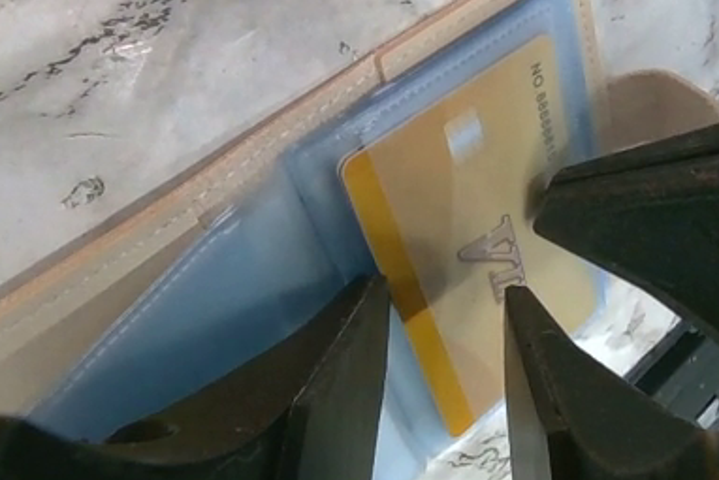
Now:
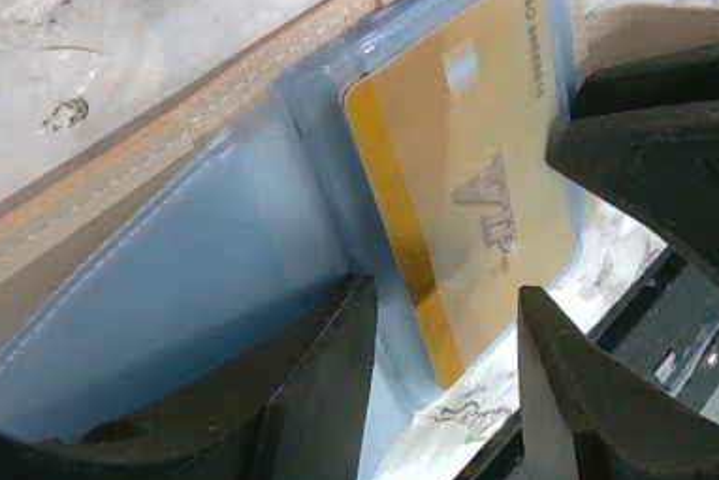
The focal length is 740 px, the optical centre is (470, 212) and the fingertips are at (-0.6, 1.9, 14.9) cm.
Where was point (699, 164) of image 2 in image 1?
[689, 226]
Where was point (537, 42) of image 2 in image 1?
[546, 108]
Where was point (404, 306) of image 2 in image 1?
[410, 358]
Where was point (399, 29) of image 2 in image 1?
[395, 104]
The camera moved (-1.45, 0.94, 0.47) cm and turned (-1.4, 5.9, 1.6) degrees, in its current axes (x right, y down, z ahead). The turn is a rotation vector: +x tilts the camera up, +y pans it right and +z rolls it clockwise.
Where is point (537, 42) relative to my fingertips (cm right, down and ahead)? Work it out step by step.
In image 1: (546, 108)
Lens distortion: small
Without the rotation = (546, 108) rotated by (1.4, -5.9, -1.6) degrees = (467, 89)
Shift in x = 467 − 537 = -70 px
Pixels from centre = 467 − 470 = -3 px
Depth = (focal length × move right − pixels from centre × move ahead) / shift = (740 × (-1.45) − (-3) × 0.47) / (-70) = (-1073 − (-1.41)) / (-70) = -1071.59 / (-70) = 15.3 cm
Right of the camera = (x − centre x) × depth / focal length = (537 − 470) × 15.3 / 740 = 1.4 cm
Down from the camera = (y − centre y) × depth / focal length = (42 − 212) × 15.3 / 740 = -3.5 cm
From the fingertips = (right, down, depth) − fingertips = (1.4, -3.5, 15.3) − (-0.6, 1.9, 14.9) = (2.0, -5.4, 0.4) cm
Between the fingers? no
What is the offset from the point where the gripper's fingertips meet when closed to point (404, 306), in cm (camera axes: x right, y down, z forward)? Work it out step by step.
In image 1: (410, 358)
Lens distortion: small
Without the rotation = (410, 358) rotated by (1.4, -5.9, -1.6) degrees = (337, 344)
Shift in x = 337 − 404 = -67 px
Pixels from centre = 337 − 470 = -133 px
Depth = (focal length × move right − pixels from centre × move ahead) / shift = (740 × (-1.45) − (-133) × 0.47) / (-67) = (-1073 − (-62.51)) / (-67) = -1010.49 / (-67) = 15.1 cm
Right of the camera = (x − centre x) × depth / focal length = (404 − 470) × 15.1 / 740 = -1.3 cm
Down from the camera = (y − centre y) × depth / focal length = (306 − 212) × 15.1 / 740 = 1.9 cm
From the fingertips = (right, down, depth) − fingertips = (-1.3, 1.9, 15.1) − (-0.6, 1.9, 14.9) = (-0.7, 0.0, 0.2) cm
Between the fingers? yes
